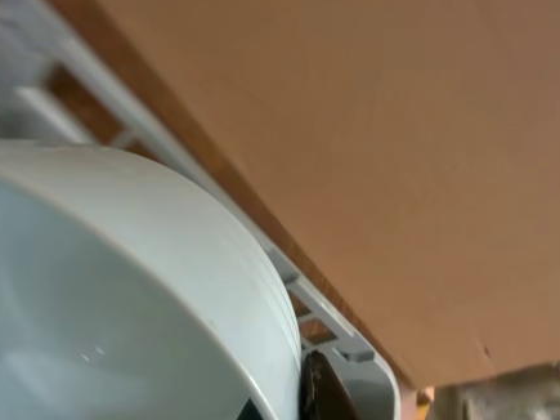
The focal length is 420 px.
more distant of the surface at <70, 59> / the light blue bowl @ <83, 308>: The surface at <70, 59>
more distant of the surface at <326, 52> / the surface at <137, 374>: The surface at <326, 52>
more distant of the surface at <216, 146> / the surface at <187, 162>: The surface at <216, 146>
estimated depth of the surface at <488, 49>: 303 millimetres
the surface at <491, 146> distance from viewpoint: 347 millimetres
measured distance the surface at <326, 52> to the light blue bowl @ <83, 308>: 277 millimetres
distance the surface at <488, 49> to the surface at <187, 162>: 234 millimetres
